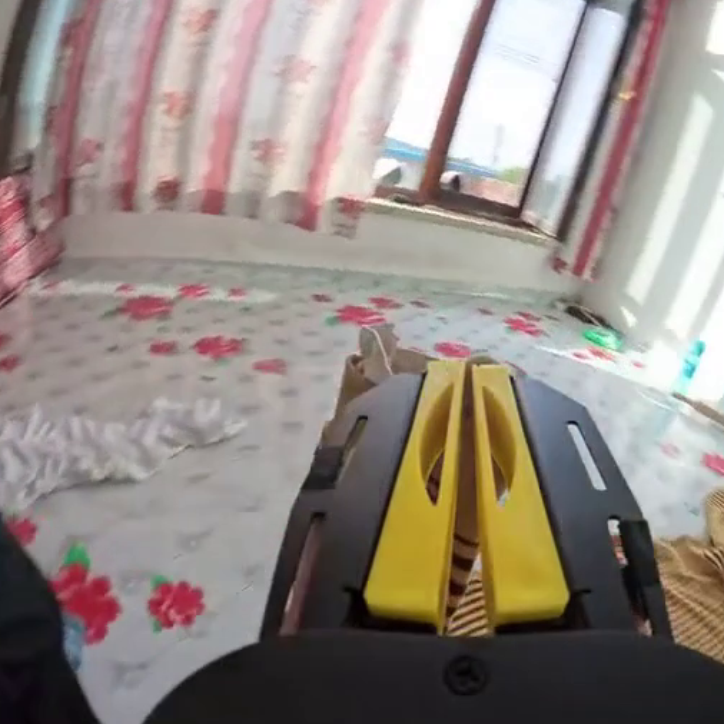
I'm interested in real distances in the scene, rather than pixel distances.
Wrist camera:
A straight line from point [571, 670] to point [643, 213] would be 222 cm long.
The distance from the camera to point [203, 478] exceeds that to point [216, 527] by 9 cm.
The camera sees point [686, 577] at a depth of 51 cm.
